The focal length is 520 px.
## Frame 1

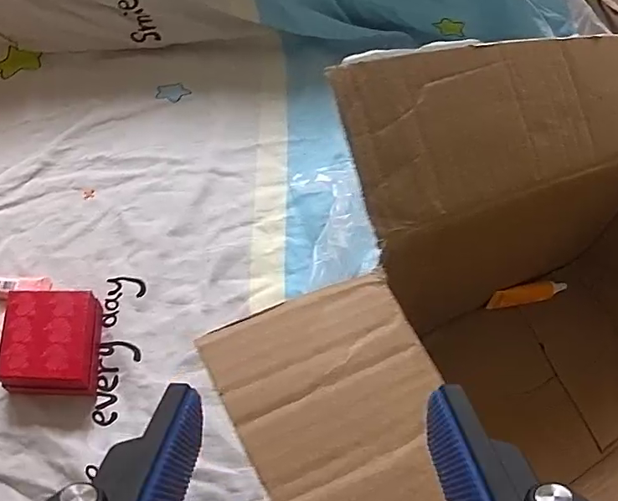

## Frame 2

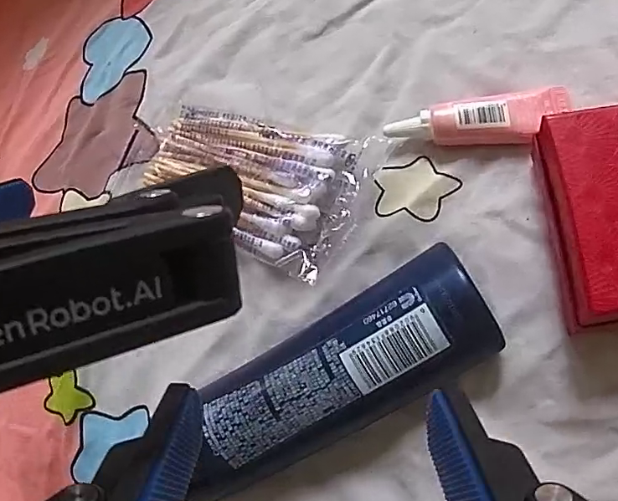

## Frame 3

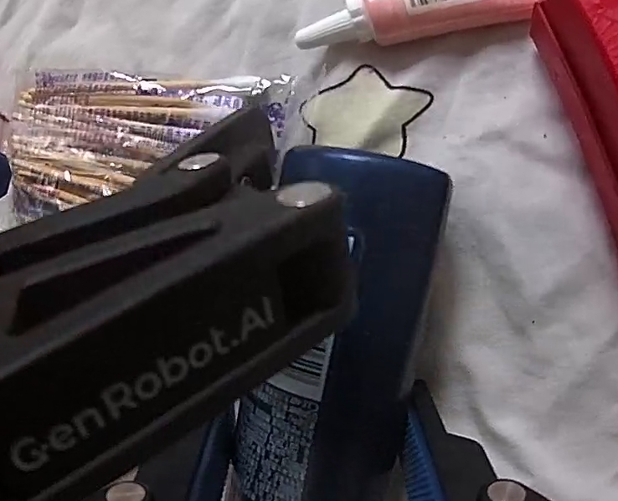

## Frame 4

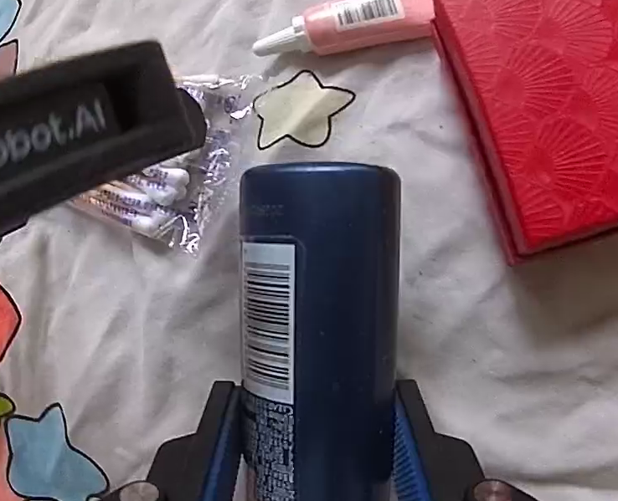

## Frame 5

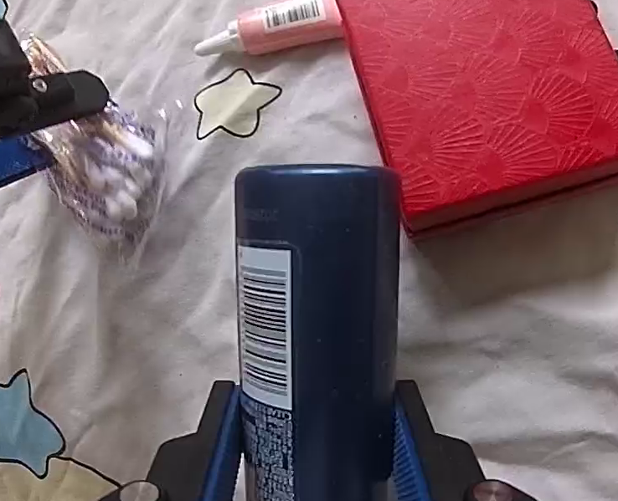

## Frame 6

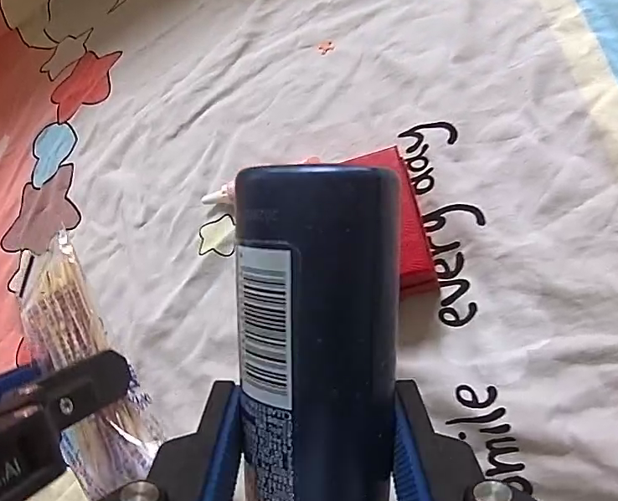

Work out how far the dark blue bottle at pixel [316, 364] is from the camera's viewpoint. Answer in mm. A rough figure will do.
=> Looks like 94 millimeters.
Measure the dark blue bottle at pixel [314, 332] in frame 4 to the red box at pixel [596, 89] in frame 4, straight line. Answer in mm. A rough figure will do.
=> My estimate is 83 millimeters.
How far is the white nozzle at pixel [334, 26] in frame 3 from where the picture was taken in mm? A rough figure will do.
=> 119 millimeters or so.
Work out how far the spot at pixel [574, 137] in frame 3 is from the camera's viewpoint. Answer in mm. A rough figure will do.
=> Roughly 108 millimeters.
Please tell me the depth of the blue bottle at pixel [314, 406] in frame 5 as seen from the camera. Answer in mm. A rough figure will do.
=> It's 97 millimeters away.
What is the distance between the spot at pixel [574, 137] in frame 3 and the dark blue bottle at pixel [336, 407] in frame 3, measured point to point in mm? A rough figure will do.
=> 81 millimeters
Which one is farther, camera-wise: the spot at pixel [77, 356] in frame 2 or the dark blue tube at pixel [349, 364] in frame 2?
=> The dark blue tube at pixel [349, 364] in frame 2 is more distant.
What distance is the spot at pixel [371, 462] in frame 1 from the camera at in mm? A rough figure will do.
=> The camera is 166 millimeters from the spot at pixel [371, 462] in frame 1.
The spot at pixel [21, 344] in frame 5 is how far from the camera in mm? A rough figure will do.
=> It's about 210 millimeters away.
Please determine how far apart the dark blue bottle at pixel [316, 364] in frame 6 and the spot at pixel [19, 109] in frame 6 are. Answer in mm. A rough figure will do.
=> About 490 millimeters.
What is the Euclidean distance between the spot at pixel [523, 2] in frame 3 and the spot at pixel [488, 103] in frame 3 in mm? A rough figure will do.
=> 28 millimeters or so.
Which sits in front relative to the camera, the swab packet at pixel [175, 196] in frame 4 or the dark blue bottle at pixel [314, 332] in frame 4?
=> The dark blue bottle is closest.
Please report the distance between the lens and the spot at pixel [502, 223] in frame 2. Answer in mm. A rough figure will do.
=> I'd estimate 182 millimeters.
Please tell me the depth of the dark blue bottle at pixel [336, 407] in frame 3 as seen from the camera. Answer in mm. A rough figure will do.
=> I'd say 97 millimeters.
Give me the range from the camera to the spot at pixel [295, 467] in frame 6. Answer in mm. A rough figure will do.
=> Close to 95 millimeters.
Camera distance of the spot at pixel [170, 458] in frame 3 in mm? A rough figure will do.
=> That's 90 millimeters.
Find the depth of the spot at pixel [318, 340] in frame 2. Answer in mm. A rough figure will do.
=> It's about 170 millimeters away.
